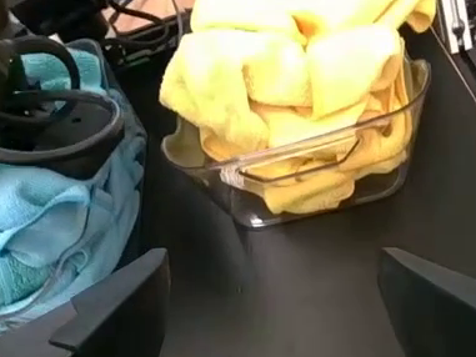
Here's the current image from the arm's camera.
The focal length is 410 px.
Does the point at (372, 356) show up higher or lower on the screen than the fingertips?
lower

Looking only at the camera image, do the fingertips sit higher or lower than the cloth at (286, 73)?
lower

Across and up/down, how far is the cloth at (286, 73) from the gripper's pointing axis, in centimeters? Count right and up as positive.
[1.9, 4.6]

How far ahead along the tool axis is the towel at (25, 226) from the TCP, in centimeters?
13.5

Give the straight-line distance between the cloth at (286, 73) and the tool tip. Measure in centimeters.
17.1

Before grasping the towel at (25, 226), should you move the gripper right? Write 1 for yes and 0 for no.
0

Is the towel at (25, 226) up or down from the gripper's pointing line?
down

